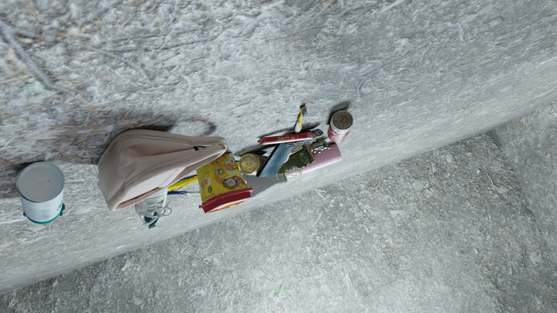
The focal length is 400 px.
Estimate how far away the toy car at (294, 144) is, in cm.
102.7
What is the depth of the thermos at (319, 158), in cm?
134.6
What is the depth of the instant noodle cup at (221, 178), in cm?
98.8
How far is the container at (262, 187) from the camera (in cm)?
132.6
